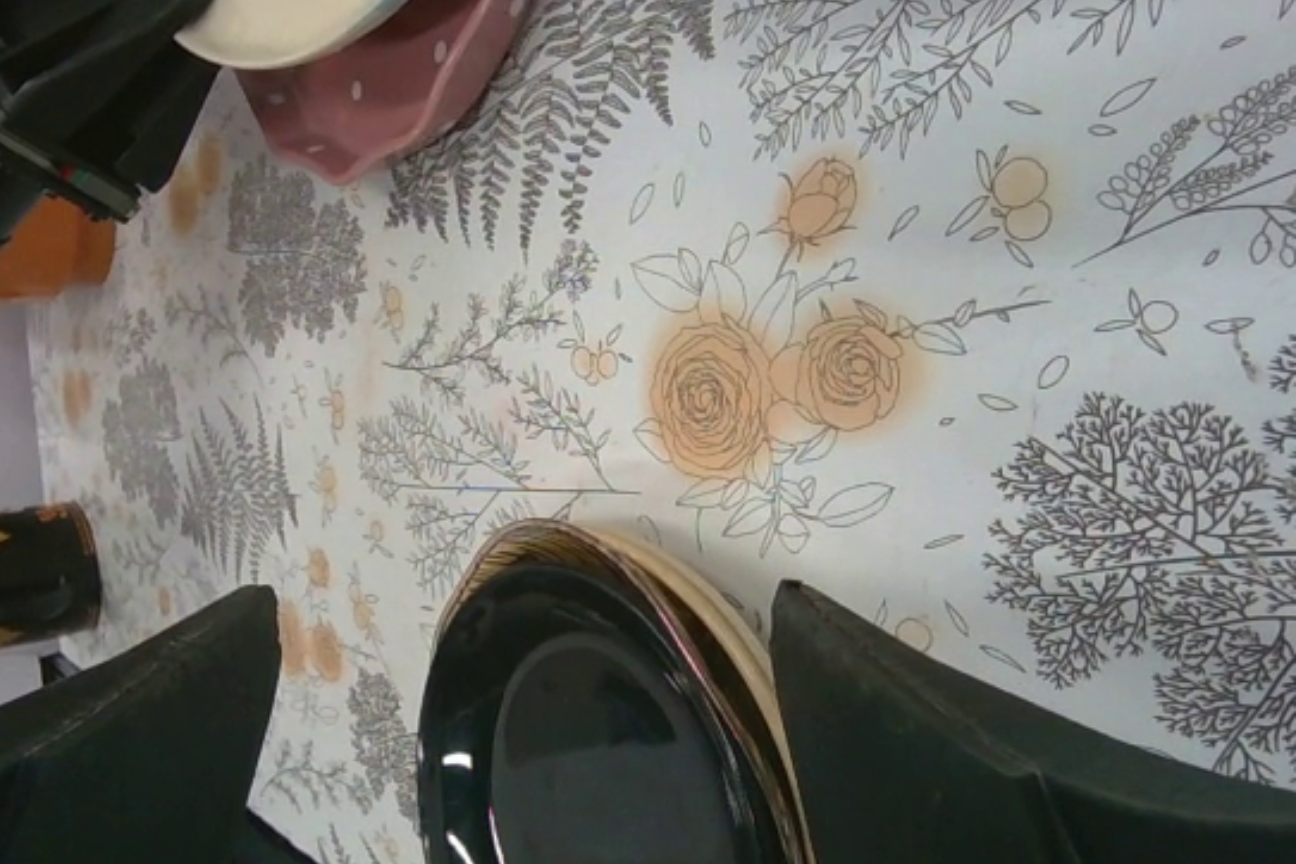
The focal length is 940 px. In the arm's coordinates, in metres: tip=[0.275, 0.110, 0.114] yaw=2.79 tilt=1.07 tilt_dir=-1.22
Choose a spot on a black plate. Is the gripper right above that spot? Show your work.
Black plate: at (605, 843)
Where the gripper would land: (869, 527)
Error right in the image ≈ -0.060 m
Error up in the image ≈ -0.094 m
Image right, in the arm's axes = (cos(yaw), sin(yaw)) = (cos(2.79), sin(2.79)) = (-0.939, 0.344)
Image up, in the arm's axes = (-sin(yaw), cos(yaw)) = (-0.344, -0.939)
Move = error right × image right + error up × image up = -0.060 × (-0.939, 0.344) + (-0.094) × (-0.344, -0.939) = (0.089, 0.068) m
New position = tip + move = (0.275, 0.110) + (0.089, 0.068) = (0.364, 0.178) m
Distance to move = √(0.089² + 0.068²) = 0.112 m
Lined up (within 0.02 m)? 0.112 ≥ 0.02, so no
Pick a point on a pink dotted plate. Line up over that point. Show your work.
Pink dotted plate: at (344, 113)
Where the gripper would land: (869, 527)
Error right in the image ≈ -0.202 m
Error up in the image ≈ 0.125 m
Image right, in the arm's axes = (cos(yaw), sin(yaw)) = (cos(2.79), sin(2.79)) = (-0.939, 0.344)
Image up, in the arm's axes = (-sin(yaw), cos(yaw)) = (-0.344, -0.939)
Move = error right × image right + error up × image up = -0.202 × (-0.939, 0.344) + 0.125 × (-0.344, -0.939) = (0.147, -0.187) m
New position = tip + move = (0.275, 0.110) + (0.147, -0.187) = (0.422, -0.077) m
Distance to move = √(0.147² + (-0.187)²) = 0.238 m
Already lined up (within 0.02 m)? 0.238 ≥ 0.02, so no
